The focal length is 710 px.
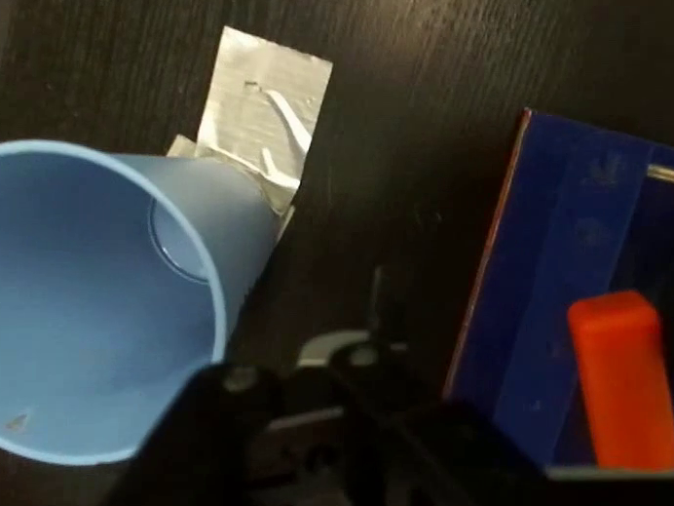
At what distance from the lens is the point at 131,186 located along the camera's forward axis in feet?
0.985

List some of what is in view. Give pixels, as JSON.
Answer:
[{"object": "blue holder", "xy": [525, 298]}, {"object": "orange handle", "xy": [625, 380]}]

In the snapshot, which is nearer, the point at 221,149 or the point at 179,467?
the point at 179,467

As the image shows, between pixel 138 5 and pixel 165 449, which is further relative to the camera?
pixel 138 5

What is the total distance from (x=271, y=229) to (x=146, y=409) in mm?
99

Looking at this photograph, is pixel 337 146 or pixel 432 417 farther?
pixel 337 146

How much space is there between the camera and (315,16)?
0.302 m

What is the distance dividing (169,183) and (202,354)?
8.5cm

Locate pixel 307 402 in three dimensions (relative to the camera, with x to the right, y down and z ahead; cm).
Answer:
(-0.5, 2.4, 11.8)

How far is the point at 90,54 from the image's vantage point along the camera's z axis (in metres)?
0.322

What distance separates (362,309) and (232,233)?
0.366 feet

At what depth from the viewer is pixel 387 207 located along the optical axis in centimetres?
31.4

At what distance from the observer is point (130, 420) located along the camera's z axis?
0.738 feet

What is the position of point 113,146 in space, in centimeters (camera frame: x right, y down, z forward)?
(-9.6, -4.6, 33.0)

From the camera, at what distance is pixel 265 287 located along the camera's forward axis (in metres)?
0.331

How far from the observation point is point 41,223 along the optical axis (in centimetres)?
25.2

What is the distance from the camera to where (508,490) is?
0.269ft

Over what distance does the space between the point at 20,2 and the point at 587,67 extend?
23.9 cm
